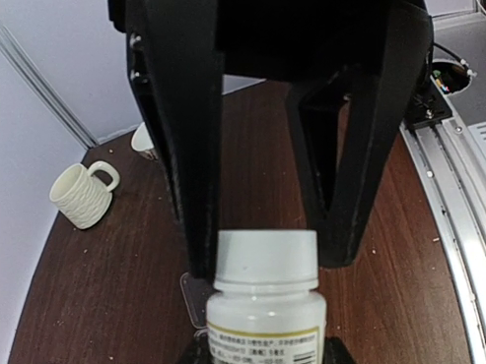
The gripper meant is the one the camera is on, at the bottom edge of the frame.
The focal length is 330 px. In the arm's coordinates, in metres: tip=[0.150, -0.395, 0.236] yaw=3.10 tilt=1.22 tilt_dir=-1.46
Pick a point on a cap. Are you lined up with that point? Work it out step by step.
Cap: at (256, 261)
Going straight down, the gripper lands at: (266, 355)
Gap right in the image ≈ 0.011 m, after correcting for the viewing angle (in raw pixels, the point is left of the landing spot)
Gap up in the image ≈ 0.013 m
Image right, in the arm's axes = (cos(yaw), sin(yaw)) = (cos(3.10), sin(3.10)) = (-0.999, 0.042)
Image up, in the arm's axes = (-sin(yaw), cos(yaw)) = (-0.042, -0.999)
Move = gap right × image right + gap up × image up = 0.011 × (-0.999, 0.042) + 0.013 × (-0.042, -0.999) = (-0.012, -0.013) m
New position = tip + move = (0.150, -0.395) + (-0.012, -0.013) = (0.138, -0.408) m
Distance to move = √((-0.012)² + (-0.013)²) = 0.018 m
Lined up (within 0.02 m)? 0.018 < 0.02, so yes
